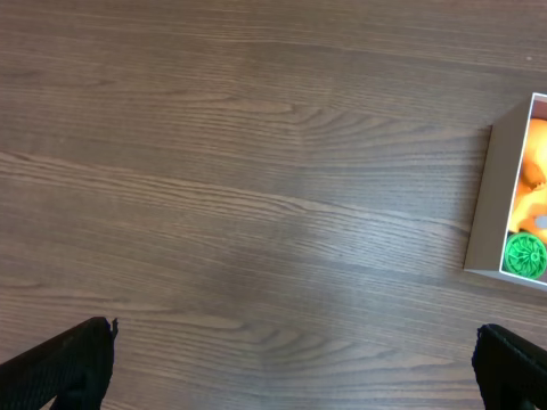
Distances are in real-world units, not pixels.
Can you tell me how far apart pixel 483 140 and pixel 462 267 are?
163 mm

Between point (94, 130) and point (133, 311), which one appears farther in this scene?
point (94, 130)

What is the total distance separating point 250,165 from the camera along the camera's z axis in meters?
0.484

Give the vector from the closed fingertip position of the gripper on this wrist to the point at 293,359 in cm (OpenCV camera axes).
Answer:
(1.9, 15.1, 34.6)

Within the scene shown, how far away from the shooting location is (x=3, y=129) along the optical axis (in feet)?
1.756

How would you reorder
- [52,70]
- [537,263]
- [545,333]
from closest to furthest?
1. [537,263]
2. [545,333]
3. [52,70]

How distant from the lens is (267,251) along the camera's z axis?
46.5 centimetres

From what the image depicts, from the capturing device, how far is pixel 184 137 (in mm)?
501

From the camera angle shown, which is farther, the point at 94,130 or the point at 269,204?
the point at 94,130

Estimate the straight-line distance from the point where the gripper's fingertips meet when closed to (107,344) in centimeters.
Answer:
4.8

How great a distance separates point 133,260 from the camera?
0.483 m

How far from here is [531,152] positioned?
385mm

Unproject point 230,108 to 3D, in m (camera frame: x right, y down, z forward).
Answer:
(-0.057, -0.129, 0.500)

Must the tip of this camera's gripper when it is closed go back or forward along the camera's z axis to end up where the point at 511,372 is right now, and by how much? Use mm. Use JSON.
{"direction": "back", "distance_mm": 19}

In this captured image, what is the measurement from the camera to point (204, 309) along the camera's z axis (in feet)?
1.520

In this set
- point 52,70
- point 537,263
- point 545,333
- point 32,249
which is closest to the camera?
point 537,263

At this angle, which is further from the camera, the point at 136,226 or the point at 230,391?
the point at 136,226

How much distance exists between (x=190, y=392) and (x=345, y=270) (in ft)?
0.780

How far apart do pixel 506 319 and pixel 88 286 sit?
0.517m

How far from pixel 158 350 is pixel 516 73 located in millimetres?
578

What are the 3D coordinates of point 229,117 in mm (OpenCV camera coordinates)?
(-58, -116, 498)

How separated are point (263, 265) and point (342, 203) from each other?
12.6 centimetres

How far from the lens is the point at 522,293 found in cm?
42.0

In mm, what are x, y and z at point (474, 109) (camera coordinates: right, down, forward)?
(260, -123, 461)

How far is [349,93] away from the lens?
483 mm

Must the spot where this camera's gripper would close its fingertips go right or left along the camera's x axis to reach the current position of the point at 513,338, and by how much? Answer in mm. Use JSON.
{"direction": "right", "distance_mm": 48}

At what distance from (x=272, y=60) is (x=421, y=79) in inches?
7.84
